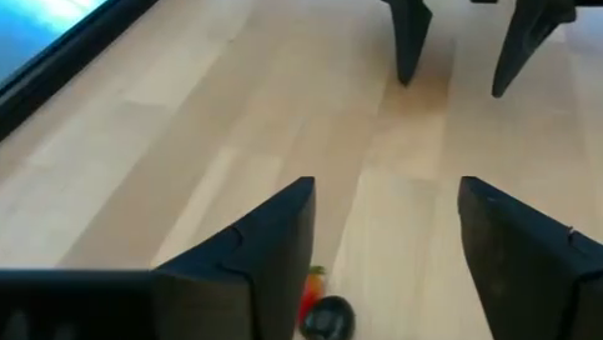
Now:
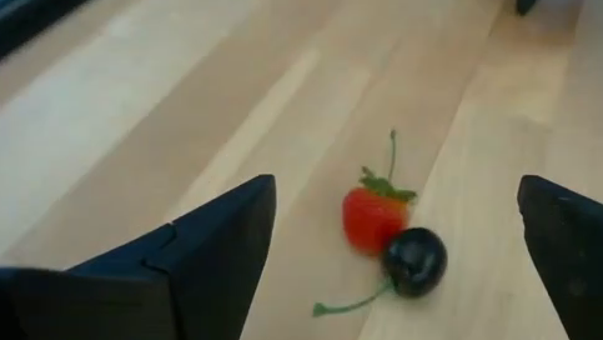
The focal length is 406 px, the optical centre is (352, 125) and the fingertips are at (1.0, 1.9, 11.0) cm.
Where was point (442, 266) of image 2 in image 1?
[351, 326]
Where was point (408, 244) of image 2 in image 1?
[321, 312]
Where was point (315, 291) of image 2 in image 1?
out of view
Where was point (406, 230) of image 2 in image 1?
[320, 300]
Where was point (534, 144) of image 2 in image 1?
[425, 198]
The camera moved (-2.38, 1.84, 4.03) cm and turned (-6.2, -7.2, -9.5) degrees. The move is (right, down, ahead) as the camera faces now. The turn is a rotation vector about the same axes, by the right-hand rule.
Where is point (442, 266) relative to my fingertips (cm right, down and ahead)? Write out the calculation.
In image 1: (351, 326)
Lens distortion: small
Without the rotation = (351, 326) rotated by (6.2, 7.2, 9.5) degrees = (373, 276)
Disparity in x = 373 - 442 = -69 px
Pixels from centre = 373 - 352 = 21 px
Depth = (focal length * move right - pixels from centre * move ahead) / disparity = (406 * (-2.38) - 21 * 4.03) / (-69) = (-966.28 - 84.63) / (-69) = -1050.91 / (-69) = 15.2 cm
Right of the camera = (x - centre x) * depth / focal length = (442 - 352) * 15.2 / 406 = 3.4 cm
Down from the camera = (y - centre y) * depth / focal length = (266 - 125) * 15.2 / 406 = 5.3 cm
From the fingertips = (right, down, depth) - fingertips = (3.4, 5.3, 15.2) - (1.0, 1.9, 11.0) = (2.4, 3.4, 4.2) cm
If I closed now, would that point be between the fingertips? no
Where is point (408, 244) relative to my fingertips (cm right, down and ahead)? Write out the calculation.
In image 1: (321, 312)
Lens distortion: small
Without the rotation = (321, 312) rotated by (6.2, 7.2, 9.5) degrees = (347, 257)
Disparity in x = 347 - 408 = -61 px
Pixels from centre = 347 - 352 = -5 px
Depth = (focal length * move right - pixels from centre * move ahead) / disparity = (406 * (-2.38) - (-5) * 4.03) / (-61) = (-966.28 - (-20.15)) / (-61) = -946.13 / (-61) = 15.5 cm
Right of the camera = (x - centre x) * depth / focal length = (408 - 352) * 15.5 / 406 = 2.1 cm
Down from the camera = (y - centre y) * depth / focal length = (244 - 125) * 15.5 / 406 = 4.5 cm
From the fingertips = (right, down, depth) - fingertips = (2.1, 4.5, 15.5) - (1.0, 1.9, 11.0) = (1.1, 2.6, 4.5) cm
If I closed now, would that point be between the fingertips? no
